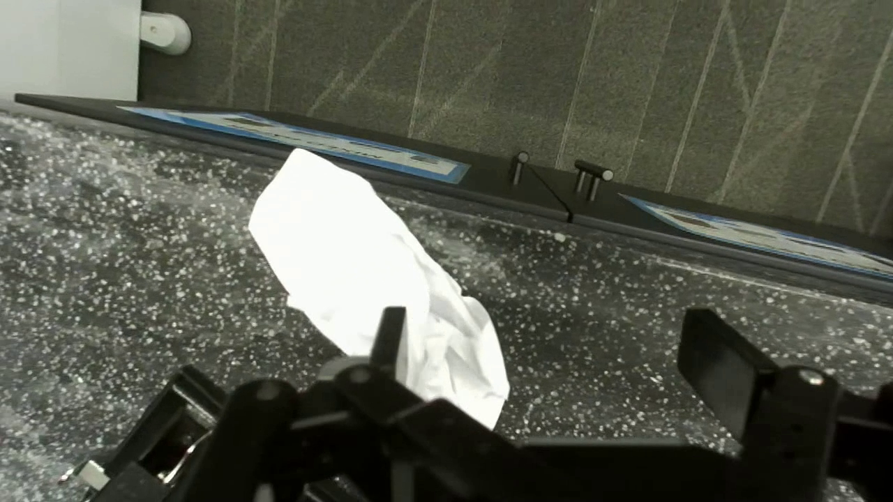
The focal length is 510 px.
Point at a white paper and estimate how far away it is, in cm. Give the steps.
Pixel: (354, 267)
Edges: (271, 182), (495, 423)
Apparent size = √((495 − 271)² + (423 − 182)²) = 329 px
Real size ≈ 14.1 cm
Distance = focal length × real size / apparent size = 510 × 14.1 / 329 = 21.9 cm
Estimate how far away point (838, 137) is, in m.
1.006
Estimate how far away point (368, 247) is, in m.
0.207
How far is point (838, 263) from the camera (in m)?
0.419
